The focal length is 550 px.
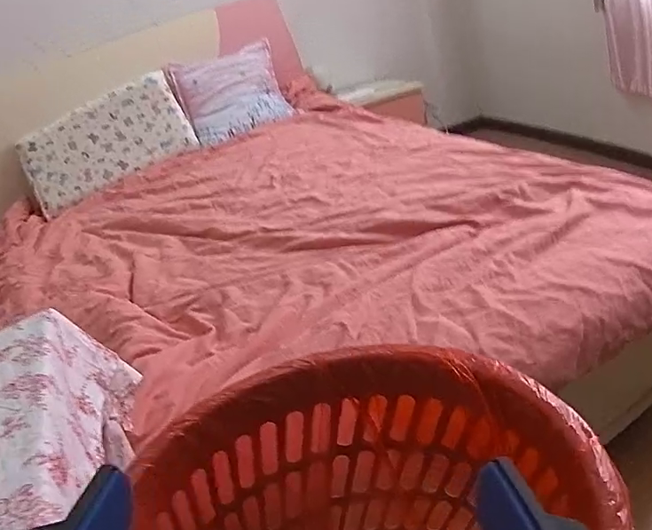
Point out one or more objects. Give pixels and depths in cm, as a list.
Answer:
- coral cover [354, 228]: 115.7 cm
- basket [397, 360]: 34.3 cm

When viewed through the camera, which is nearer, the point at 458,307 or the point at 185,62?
the point at 458,307

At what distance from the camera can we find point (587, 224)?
0.940 meters

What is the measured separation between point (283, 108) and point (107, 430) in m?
1.914

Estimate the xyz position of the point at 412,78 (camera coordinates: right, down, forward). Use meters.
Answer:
(0.486, -1.049, 2.926)

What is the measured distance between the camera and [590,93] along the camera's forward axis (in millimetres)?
2407

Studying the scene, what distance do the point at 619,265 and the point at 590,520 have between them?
705 mm

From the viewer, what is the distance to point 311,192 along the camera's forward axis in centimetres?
143.1

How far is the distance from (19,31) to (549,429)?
2.466 metres

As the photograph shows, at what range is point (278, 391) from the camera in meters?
0.355

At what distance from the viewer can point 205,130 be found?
2.161 m

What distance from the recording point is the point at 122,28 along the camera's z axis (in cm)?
216.1

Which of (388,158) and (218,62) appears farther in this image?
(218,62)

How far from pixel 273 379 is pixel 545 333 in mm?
503

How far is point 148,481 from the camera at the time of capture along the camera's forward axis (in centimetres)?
30.1

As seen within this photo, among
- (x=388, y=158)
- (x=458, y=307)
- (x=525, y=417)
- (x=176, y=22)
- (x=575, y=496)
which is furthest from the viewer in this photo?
(x=176, y=22)

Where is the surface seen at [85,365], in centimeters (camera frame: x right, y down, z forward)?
(-25.5, 10.2, 53.5)

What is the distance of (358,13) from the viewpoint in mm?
2662
